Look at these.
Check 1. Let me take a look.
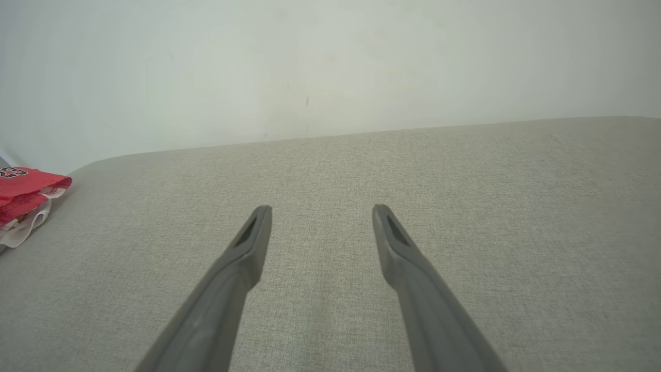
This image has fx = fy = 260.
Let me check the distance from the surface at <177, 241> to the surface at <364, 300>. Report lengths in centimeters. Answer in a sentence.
Between the surface at <177, 241> and the surface at <364, 300>, the distance is 18.7 cm.
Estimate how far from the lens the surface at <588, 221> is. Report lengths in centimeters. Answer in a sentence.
The camera sees the surface at <588, 221> at a depth of 19.0 cm.
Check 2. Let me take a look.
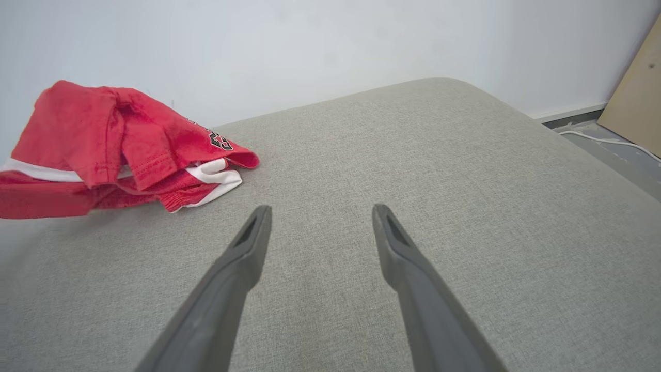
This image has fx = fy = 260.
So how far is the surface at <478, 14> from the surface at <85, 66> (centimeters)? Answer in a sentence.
In the real scene, the surface at <478, 14> and the surface at <85, 66> are separated by 80.6 cm, point to point.
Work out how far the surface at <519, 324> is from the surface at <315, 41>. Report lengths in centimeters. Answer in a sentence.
The Euclidean distance from the surface at <519, 324> to the surface at <315, 41> measures 54.1 cm.
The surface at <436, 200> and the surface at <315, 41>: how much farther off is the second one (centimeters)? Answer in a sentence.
The surface at <315, 41> is more remote from the camera than the surface at <436, 200> by 27.9 cm.
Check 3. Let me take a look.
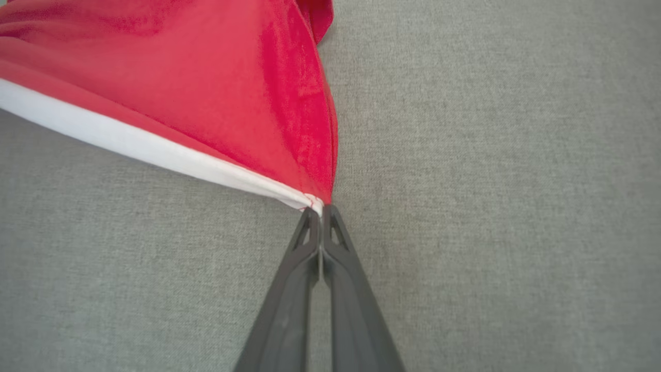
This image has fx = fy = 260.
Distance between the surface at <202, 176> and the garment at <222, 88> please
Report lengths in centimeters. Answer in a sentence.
As the crow flies, the surface at <202, 176> to the garment at <222, 88> is 5.1 cm.
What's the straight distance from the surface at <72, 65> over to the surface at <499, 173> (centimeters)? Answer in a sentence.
The distance from the surface at <72, 65> to the surface at <499, 173> is 24.6 cm.
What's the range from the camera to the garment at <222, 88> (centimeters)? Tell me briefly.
The garment at <222, 88> sits 13.8 cm from the camera.
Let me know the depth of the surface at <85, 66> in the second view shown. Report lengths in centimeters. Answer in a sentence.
The camera sees the surface at <85, 66> in the second view shown at a depth of 45.5 cm.
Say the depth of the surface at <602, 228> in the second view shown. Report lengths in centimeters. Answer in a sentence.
The estimated depth of the surface at <602, 228> in the second view shown from the camera is 19.9 cm.
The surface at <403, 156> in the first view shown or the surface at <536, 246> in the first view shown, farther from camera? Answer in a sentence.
Of the surface at <403, 156> in the first view shown and the surface at <536, 246> in the first view shown, the one farther from the camera is the surface at <403, 156> in the first view shown.
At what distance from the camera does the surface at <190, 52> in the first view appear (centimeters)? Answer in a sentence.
The z-distance from the camera to the surface at <190, 52> in the first view is 49.6 cm.
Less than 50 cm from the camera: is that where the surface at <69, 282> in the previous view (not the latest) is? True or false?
true
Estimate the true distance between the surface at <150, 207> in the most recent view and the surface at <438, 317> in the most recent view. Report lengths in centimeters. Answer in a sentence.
Between the surface at <150, 207> in the most recent view and the surface at <438, 317> in the most recent view, the distance is 14.3 cm.
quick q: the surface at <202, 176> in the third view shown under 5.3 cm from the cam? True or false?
false
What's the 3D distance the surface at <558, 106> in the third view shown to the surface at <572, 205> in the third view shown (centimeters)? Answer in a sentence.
The real-world distance between the surface at <558, 106> in the third view shown and the surface at <572, 205> in the third view shown is approximately 5.4 cm.
